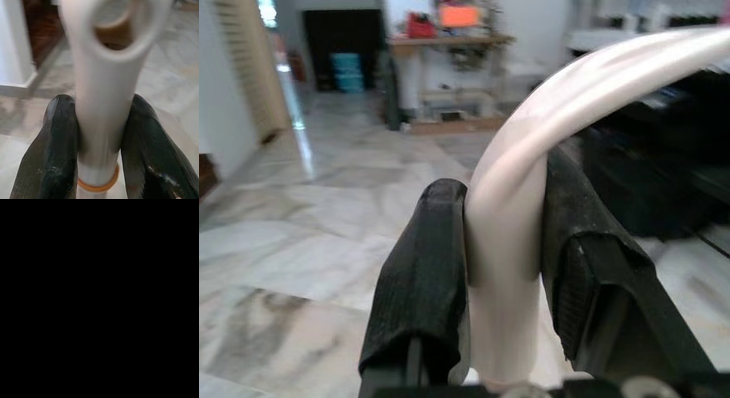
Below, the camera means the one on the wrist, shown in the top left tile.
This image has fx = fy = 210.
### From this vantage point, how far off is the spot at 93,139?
8 centimeters

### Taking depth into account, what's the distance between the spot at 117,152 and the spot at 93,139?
2 centimeters

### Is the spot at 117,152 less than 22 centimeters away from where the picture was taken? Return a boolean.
true

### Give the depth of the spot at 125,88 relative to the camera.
7 centimeters

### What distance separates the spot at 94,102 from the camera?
7 centimeters

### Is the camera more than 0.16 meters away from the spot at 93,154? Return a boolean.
false

